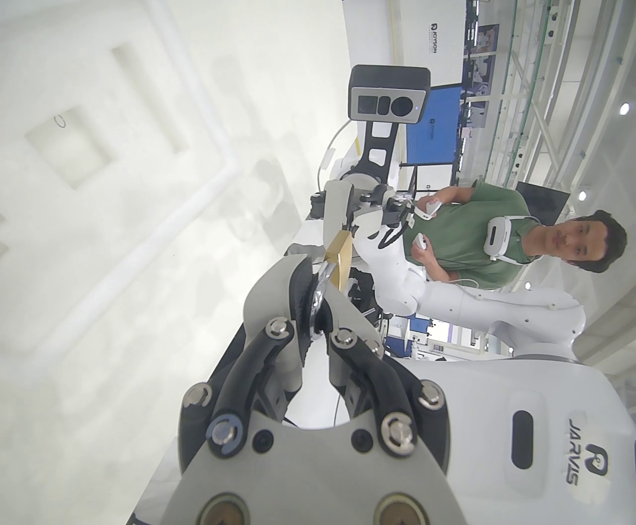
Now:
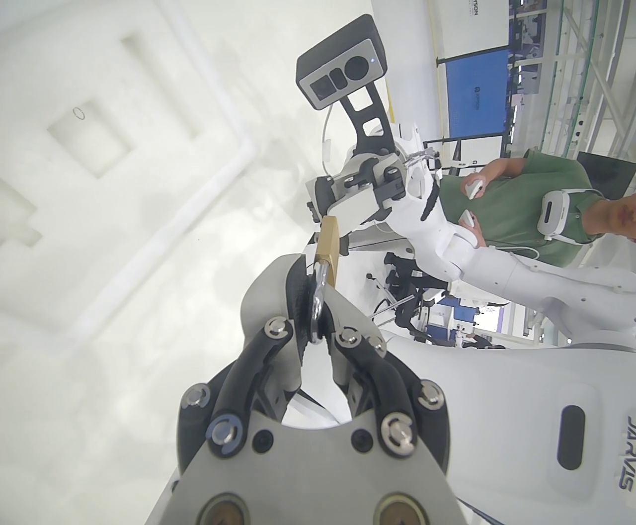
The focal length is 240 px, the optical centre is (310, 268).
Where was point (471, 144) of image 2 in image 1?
[425, 170]
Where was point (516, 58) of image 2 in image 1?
[467, 94]
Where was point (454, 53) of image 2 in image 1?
hidden
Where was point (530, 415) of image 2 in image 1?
[486, 420]
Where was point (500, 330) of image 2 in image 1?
[450, 340]
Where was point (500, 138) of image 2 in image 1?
[450, 166]
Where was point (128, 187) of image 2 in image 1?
[107, 200]
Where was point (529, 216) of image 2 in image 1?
[477, 239]
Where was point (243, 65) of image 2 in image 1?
[227, 84]
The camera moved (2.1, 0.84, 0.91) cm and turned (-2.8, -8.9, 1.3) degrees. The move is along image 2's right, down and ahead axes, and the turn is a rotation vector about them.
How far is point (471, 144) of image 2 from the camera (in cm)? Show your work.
Match in image 1: (425, 170)
Lens distortion: too large to triangulate
Estimated depth ≈ 291.8 cm
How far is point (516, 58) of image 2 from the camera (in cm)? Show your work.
Match in image 1: (467, 94)
Lens distortion: too large to triangulate
Estimated depth ≈ 335.0 cm
